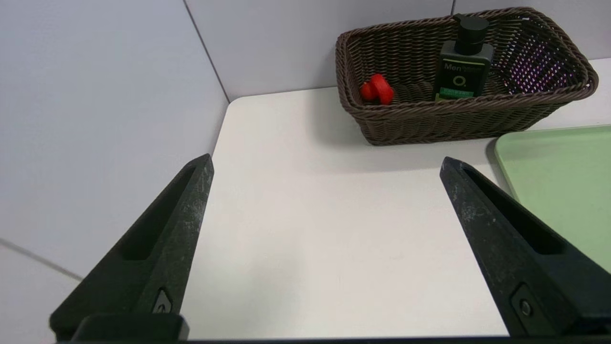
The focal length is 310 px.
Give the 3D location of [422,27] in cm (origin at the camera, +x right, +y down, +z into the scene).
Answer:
(17.9, -22.4, 46.7)

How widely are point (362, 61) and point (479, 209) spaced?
0.463 meters

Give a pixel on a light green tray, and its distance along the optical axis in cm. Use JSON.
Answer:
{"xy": [558, 186], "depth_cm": 37.5}

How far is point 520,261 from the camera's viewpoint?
0.246ft

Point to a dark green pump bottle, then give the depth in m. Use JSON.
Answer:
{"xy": [463, 67], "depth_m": 0.396}

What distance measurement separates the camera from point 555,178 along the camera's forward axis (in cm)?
38.3

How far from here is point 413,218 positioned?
38.4 centimetres

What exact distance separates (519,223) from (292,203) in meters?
0.356

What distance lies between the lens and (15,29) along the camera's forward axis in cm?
23.4

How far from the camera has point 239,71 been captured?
0.575 meters

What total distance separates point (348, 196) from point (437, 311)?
0.172 metres

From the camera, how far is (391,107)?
0.374m

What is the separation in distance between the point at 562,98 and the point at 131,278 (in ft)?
1.434

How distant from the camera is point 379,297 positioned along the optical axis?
333 mm

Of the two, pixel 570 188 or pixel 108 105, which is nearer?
pixel 108 105

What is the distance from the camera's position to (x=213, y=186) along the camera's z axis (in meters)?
0.474

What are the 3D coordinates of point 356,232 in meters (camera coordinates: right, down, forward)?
(0.064, 0.073, 0.386)

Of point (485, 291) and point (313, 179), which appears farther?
point (313, 179)

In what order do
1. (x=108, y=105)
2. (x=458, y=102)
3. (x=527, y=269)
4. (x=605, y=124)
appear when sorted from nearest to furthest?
(x=527, y=269), (x=108, y=105), (x=458, y=102), (x=605, y=124)
